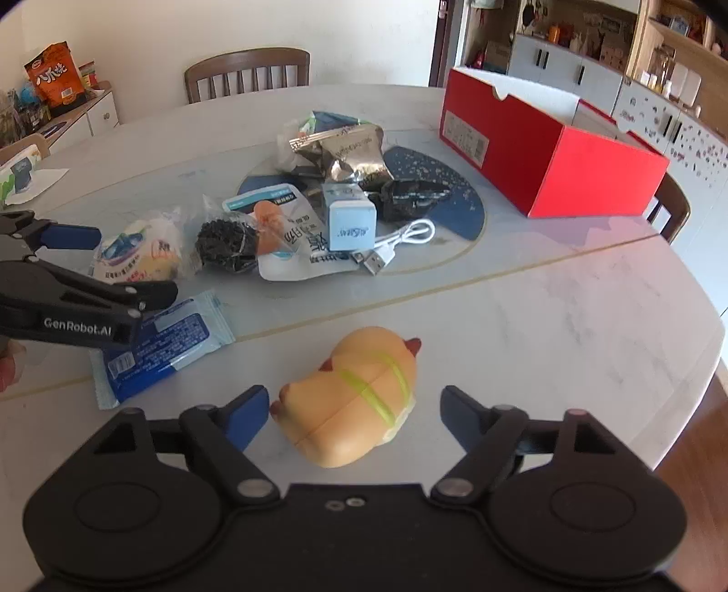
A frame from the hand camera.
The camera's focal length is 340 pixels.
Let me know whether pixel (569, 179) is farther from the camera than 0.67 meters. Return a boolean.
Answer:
false
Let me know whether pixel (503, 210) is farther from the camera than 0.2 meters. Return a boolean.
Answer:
true
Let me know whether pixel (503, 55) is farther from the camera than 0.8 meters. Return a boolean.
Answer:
true
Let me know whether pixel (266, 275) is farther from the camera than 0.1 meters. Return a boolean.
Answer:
true
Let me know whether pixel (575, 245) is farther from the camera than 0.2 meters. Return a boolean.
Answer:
true
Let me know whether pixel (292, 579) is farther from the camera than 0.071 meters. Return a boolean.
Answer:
false
